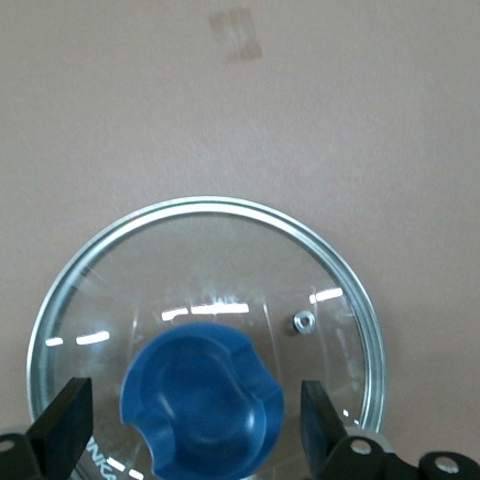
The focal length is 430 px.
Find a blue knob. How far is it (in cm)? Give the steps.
Position in the image: (204, 403)
Endpoints: (146, 441), (265, 367)
Apparent span = √((265 - 146)² + (441 - 367)²) = 140 px
True span ≈ 5.1 cm
Distance from the camera = focal length · true span / apparent span = 430 · 5.1 / 140 = 15.7 cm
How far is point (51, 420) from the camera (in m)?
0.122
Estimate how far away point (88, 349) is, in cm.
21.0
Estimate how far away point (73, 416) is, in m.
0.134
